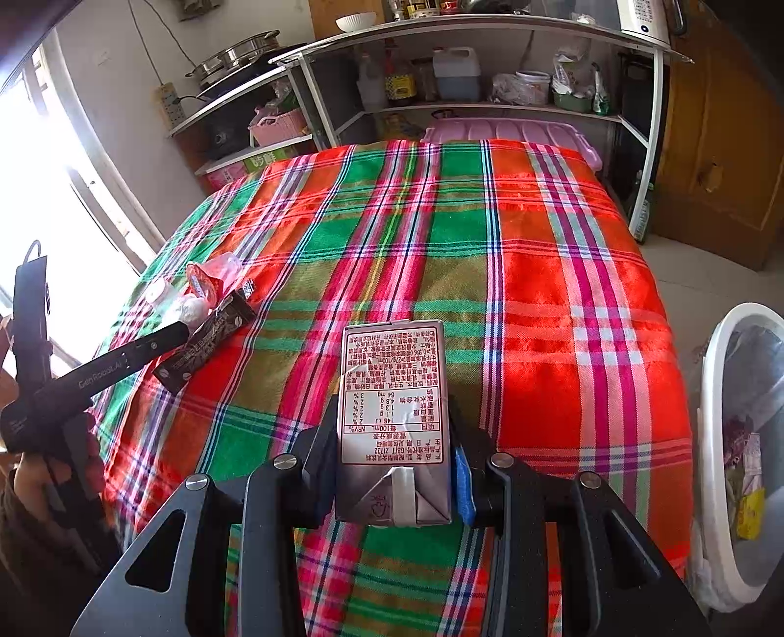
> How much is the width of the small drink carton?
3.8 centimeters
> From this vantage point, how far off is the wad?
20.2 centimeters
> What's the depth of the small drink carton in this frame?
10.2 centimeters
